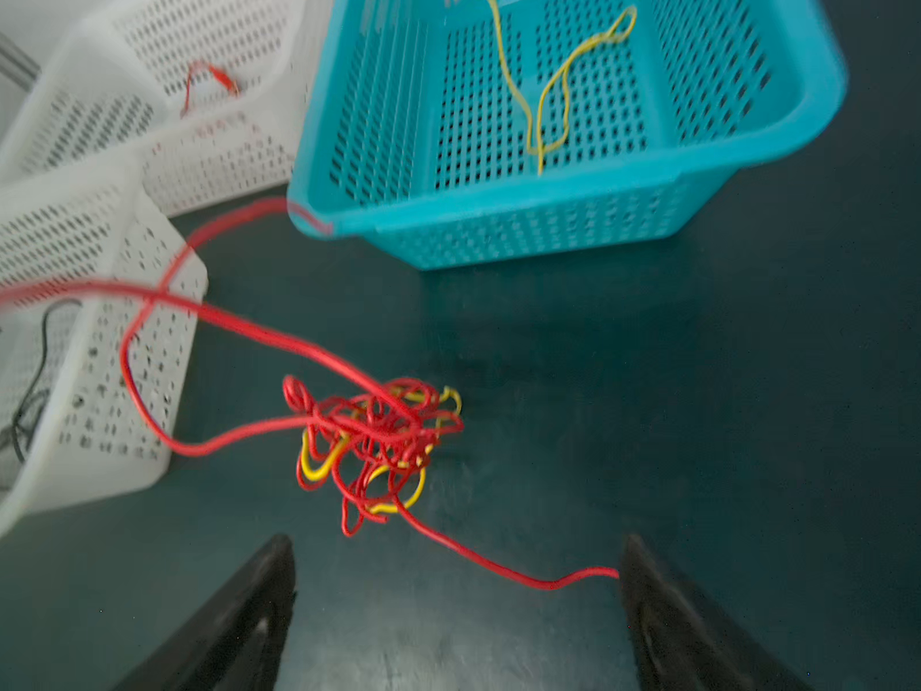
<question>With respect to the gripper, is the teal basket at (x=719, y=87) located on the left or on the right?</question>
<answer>right</answer>
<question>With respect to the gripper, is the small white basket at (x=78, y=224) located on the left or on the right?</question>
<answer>left</answer>
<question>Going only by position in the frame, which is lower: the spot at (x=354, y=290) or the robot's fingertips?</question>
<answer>the robot's fingertips</answer>
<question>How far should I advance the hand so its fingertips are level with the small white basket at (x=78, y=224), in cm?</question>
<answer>approx. 29.5 cm</answer>
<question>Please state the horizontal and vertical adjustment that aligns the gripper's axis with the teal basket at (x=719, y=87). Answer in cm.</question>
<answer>15.1 cm right; 10.5 cm up</answer>
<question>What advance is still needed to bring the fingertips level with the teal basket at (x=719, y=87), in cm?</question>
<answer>approx. 19.0 cm</answer>
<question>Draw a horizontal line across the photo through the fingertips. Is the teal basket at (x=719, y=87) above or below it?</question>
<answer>above</answer>
